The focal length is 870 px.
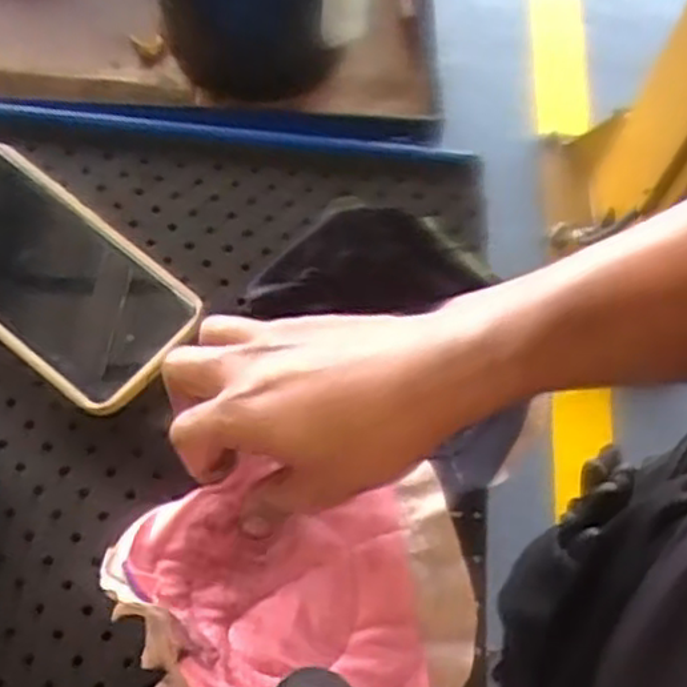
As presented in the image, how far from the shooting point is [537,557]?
2.126 feet

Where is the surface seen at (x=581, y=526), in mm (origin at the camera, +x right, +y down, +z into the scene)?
(164, 126, 588)

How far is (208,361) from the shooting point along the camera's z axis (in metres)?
0.405

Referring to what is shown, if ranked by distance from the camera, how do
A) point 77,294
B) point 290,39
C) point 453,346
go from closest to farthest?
point 453,346 → point 77,294 → point 290,39

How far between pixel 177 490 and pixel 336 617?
10.3 centimetres

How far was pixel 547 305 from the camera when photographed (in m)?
0.355

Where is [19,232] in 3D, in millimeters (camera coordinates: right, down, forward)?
(-174, -60, 481)

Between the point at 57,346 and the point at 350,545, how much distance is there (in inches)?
7.16

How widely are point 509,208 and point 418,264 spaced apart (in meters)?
1.352

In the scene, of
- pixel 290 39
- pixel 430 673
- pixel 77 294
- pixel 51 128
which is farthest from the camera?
pixel 290 39

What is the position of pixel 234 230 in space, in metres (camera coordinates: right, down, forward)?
(-0.062, -0.065, 0.508)

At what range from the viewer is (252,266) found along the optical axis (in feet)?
1.632

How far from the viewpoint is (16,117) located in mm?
528

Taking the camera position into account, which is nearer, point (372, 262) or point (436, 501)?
point (436, 501)

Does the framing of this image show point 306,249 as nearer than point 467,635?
No

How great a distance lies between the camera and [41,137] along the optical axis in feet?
1.721

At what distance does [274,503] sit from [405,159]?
24.3 centimetres

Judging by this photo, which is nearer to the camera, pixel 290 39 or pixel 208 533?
pixel 208 533

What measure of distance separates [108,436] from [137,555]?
7.1 centimetres

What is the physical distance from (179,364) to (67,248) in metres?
0.108

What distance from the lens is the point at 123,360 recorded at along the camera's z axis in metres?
0.461

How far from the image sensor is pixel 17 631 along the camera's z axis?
0.412 m

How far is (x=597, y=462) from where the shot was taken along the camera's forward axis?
61.0 cm
